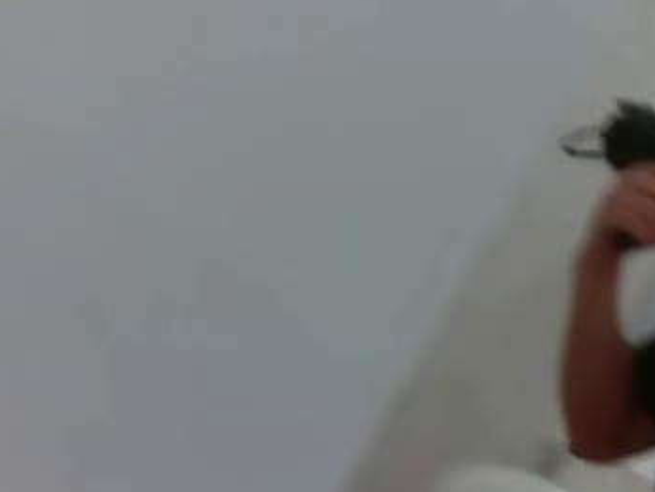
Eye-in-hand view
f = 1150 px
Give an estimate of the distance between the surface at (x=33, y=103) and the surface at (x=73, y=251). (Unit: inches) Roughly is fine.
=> 4 in
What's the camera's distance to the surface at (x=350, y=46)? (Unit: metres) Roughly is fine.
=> Depth: 0.74 m.
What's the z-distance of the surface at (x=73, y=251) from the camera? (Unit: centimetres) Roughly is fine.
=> The camera is 73 cm from the surface at (x=73, y=251).
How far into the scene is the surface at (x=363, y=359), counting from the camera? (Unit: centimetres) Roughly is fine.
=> That's 74 cm.
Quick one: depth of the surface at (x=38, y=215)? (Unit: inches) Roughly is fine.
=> The surface at (x=38, y=215) sits about 29 in away.
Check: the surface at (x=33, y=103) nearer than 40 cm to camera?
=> no
